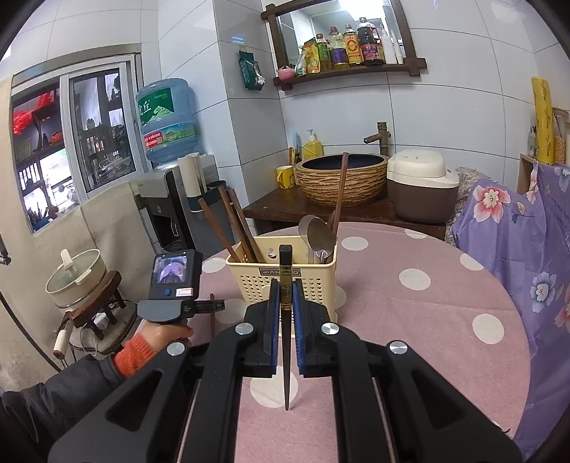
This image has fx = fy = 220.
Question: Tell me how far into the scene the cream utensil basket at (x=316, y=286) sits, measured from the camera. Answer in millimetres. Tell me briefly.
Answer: Around 266 millimetres.

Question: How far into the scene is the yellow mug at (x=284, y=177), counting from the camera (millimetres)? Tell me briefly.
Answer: Somewhere near 1096 millimetres.

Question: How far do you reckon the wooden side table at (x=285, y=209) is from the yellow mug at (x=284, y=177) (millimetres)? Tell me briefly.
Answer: Around 303 millimetres, point to point.

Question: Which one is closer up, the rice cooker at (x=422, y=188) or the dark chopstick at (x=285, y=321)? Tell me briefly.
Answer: The dark chopstick is closest.

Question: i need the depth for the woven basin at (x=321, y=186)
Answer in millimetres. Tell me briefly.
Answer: The camera is 743 millimetres from the woven basin at (x=321, y=186).

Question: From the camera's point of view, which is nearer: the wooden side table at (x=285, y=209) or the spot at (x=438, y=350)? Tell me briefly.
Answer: The spot at (x=438, y=350) is closer.

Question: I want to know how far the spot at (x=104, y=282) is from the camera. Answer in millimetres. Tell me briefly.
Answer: Depth: 520 millimetres.

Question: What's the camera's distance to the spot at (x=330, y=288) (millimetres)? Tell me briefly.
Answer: Depth: 268 millimetres.

